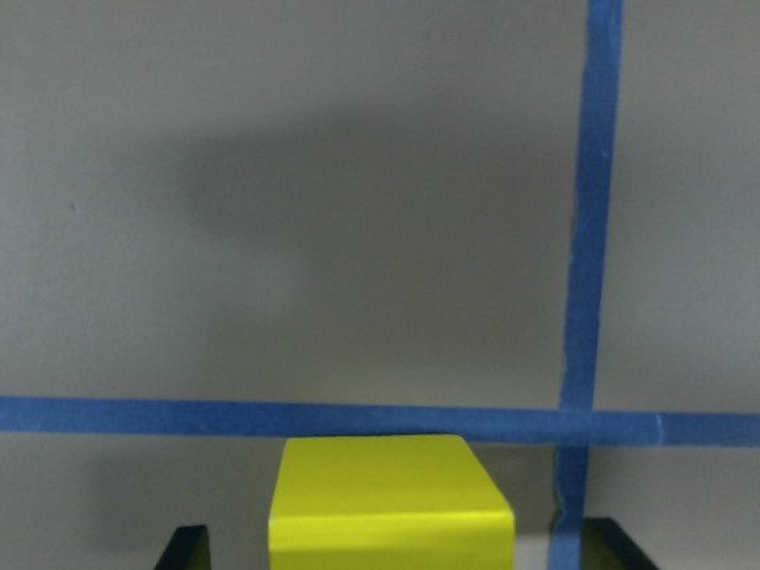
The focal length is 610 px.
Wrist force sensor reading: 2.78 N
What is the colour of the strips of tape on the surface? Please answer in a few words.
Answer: Blue
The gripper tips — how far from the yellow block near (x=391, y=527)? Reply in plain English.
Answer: Distance from the claw tips to the yellow block near (x=391, y=527) is estimated at 45 mm.
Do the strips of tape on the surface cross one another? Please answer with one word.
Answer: Yes
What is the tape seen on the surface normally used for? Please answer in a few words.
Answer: Masking or marking surfaces
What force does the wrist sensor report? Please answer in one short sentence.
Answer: The wrist sensor reports a force of 2.78 N.
